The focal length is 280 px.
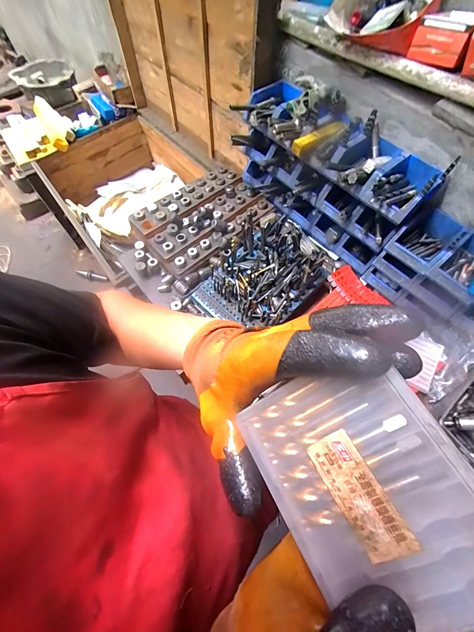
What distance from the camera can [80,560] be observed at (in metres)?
0.19

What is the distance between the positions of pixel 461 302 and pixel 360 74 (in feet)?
1.86

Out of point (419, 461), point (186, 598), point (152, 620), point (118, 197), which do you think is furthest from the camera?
point (118, 197)

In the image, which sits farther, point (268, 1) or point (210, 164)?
point (210, 164)

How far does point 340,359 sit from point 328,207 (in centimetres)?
69.7

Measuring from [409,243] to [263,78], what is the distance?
619 mm

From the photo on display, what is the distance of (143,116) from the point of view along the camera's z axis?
1.44 metres

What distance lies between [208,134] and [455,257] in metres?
1.00

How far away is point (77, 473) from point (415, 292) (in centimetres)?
74.5

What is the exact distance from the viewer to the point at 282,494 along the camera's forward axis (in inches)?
6.43

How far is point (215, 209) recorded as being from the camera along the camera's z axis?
33.11 inches

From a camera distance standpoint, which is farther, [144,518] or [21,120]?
[21,120]

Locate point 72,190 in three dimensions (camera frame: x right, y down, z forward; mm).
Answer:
(-919, -697, 1536)

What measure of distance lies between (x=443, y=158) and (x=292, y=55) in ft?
1.53

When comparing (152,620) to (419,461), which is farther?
(152,620)

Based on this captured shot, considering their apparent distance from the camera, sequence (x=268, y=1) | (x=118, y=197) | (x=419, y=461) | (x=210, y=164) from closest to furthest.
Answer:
1. (x=419, y=461)
2. (x=268, y=1)
3. (x=210, y=164)
4. (x=118, y=197)

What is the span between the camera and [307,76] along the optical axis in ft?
2.29

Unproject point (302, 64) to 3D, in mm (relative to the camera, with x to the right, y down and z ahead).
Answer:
(167, -636, 698)

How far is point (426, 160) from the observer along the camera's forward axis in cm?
63.2

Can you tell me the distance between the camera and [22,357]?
0.693 feet

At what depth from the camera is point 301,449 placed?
164 millimetres

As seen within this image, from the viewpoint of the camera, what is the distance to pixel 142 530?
0.787ft

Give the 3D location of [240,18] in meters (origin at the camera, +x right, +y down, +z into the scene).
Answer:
(0.010, -0.792, 0.734)
